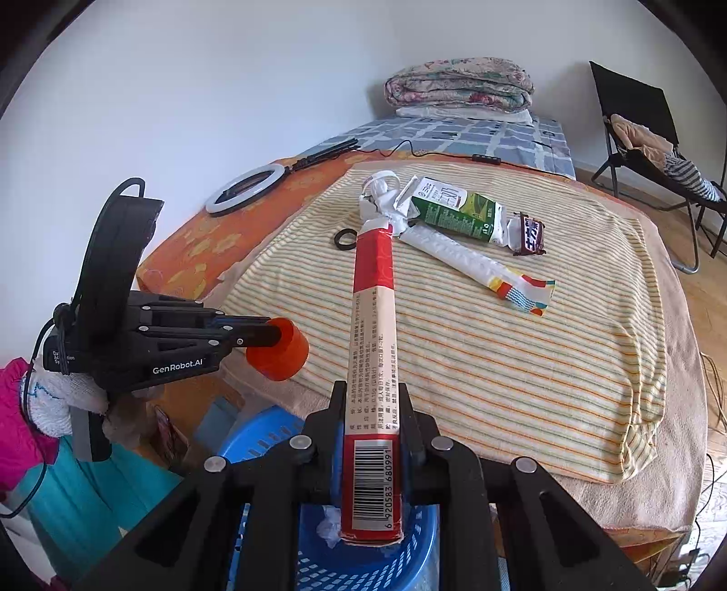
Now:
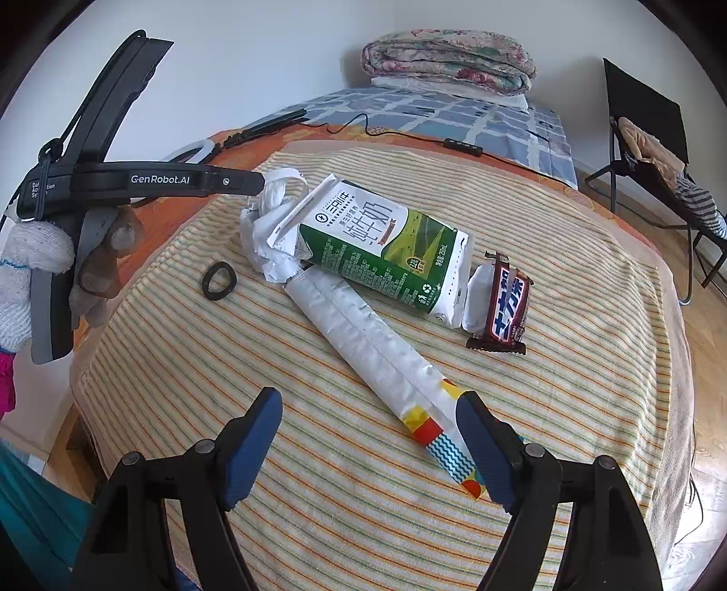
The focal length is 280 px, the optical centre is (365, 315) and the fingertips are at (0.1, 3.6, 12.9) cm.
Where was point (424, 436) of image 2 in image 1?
[503, 291]
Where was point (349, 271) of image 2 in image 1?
[443, 220]
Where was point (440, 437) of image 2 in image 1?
[512, 289]
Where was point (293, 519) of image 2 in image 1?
[437, 349]
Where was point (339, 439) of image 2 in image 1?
[456, 300]
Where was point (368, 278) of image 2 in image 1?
[454, 223]
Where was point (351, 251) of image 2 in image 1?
[443, 209]
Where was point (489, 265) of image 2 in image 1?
[516, 218]
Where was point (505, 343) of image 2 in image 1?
[534, 252]
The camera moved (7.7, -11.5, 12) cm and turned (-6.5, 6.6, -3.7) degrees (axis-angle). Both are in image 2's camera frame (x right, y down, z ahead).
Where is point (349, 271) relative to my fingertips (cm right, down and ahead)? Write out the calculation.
In image 1: (443, 220)
Lens distortion: too large to triangulate
Depth ≈ 18.9 cm
Right of the camera = (x - centre x) × depth / focal length = (349 - 365) × 18.9 / 280 = -1.1 cm
Down from the camera = (y - centre y) × depth / focal length = (271 - 315) × 18.9 / 280 = -3.0 cm
Offset = (right, down, depth) - fingertips = (-1.1, -3.0, 18.9) - (0.1, 3.6, 12.9) = (-1.2, -6.6, 6.0) cm
Between the fingers? no
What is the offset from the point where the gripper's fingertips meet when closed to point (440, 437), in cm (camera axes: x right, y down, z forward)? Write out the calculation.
In image 1: (512, 289)
Lens distortion: too large to triangulate
Depth ≈ 14.2 cm
Right of the camera ≈ 4.2 cm
Down from the camera ≈ 6.8 cm
Offset = (right, down, depth) - fingertips = (4.2, 6.8, 14.2) - (0.1, 3.6, 12.9) = (4.1, 3.2, 1.3) cm
Between the fingers? no
